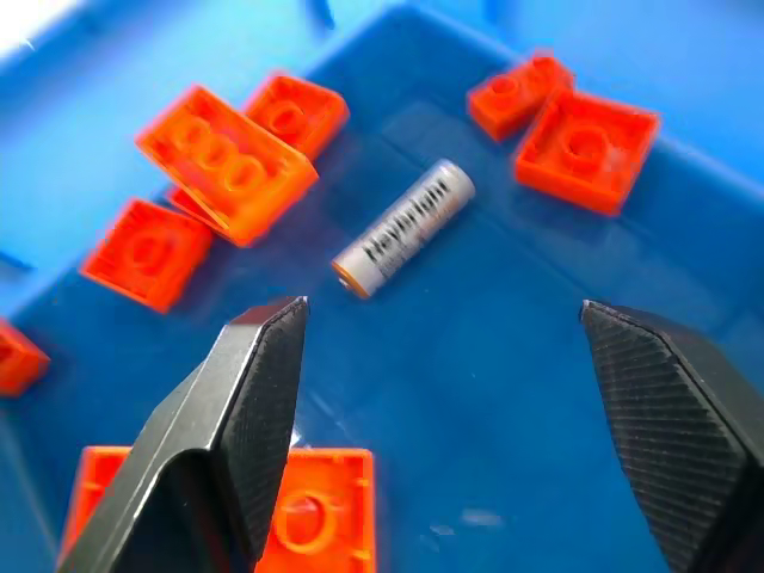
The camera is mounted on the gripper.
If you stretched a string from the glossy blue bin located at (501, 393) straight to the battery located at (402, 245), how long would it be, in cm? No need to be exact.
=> 5 cm
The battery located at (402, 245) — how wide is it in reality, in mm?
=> 16 mm
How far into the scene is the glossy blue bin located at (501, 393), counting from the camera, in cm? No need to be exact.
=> 12 cm
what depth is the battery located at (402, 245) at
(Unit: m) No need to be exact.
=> 0.14 m
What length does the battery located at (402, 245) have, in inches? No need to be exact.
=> 2 in
